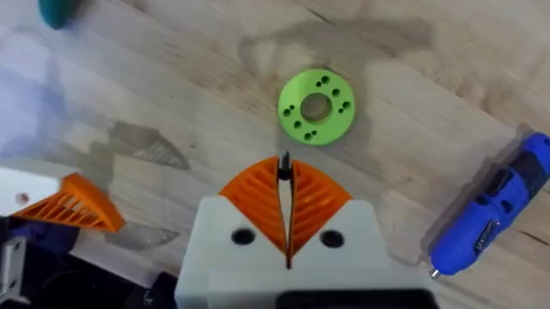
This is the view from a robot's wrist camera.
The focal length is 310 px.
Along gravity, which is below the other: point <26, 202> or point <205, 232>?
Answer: point <26, 202>
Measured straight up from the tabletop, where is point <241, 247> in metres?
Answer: 0.286 metres
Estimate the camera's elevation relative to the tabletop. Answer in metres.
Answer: 0.374 metres
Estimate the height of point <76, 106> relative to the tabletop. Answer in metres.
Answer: 0.000 metres
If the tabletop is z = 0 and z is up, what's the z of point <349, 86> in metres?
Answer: 0.018 metres
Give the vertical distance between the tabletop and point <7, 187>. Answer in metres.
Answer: 0.165 metres
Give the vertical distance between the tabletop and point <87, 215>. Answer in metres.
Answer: 0.157 metres
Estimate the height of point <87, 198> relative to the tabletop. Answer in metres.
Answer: 0.159 metres
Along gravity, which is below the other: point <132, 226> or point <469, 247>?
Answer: point <132, 226>
